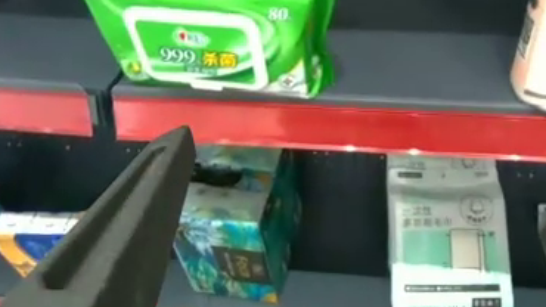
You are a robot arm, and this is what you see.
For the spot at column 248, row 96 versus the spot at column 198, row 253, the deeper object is the spot at column 198, row 253.
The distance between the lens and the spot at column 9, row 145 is 895 millimetres.
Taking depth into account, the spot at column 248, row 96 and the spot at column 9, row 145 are 621 millimetres apart.
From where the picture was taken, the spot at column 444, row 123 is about 401 millimetres away.
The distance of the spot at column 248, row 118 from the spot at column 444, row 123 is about 171 millimetres.
